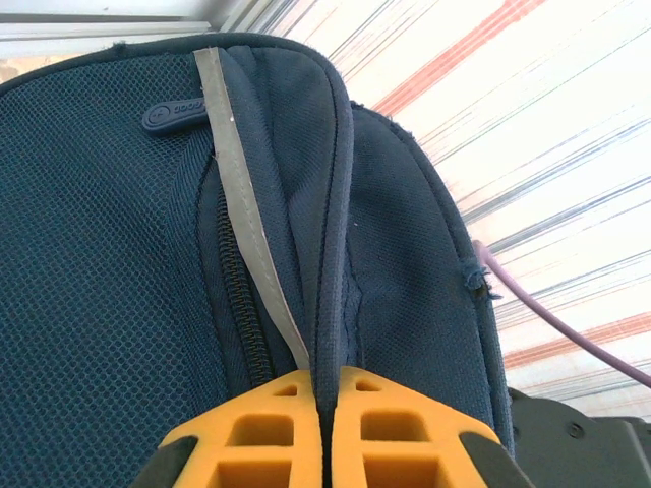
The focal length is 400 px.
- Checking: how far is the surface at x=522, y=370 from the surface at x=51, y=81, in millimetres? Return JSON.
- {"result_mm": 851}
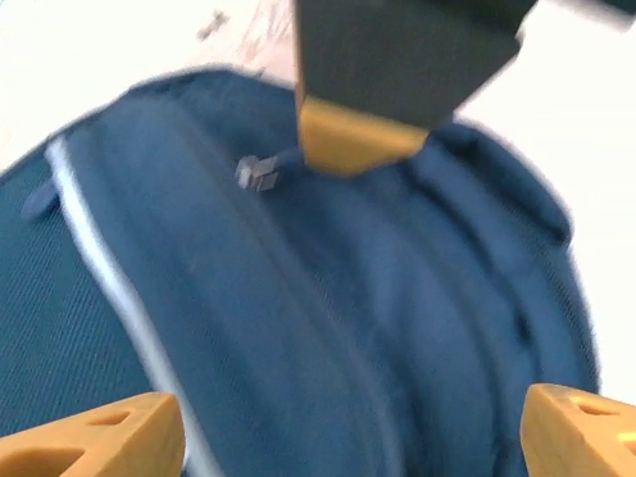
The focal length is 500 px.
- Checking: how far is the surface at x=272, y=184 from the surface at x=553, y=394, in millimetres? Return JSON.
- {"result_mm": 127}
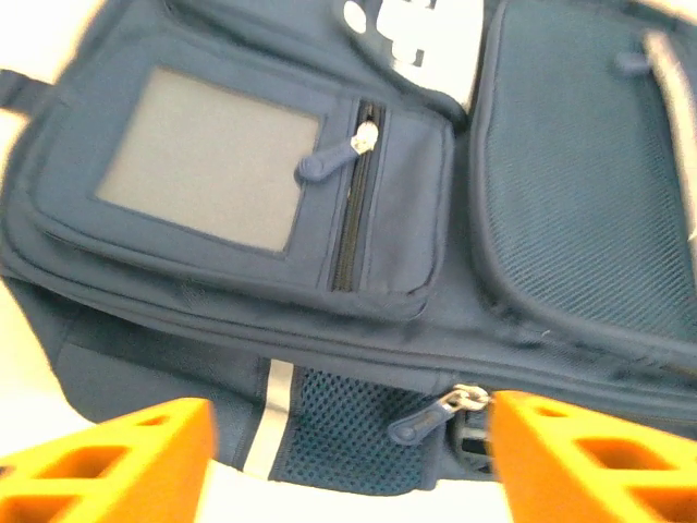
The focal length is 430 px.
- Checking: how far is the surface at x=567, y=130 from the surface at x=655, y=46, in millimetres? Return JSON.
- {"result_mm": 113}
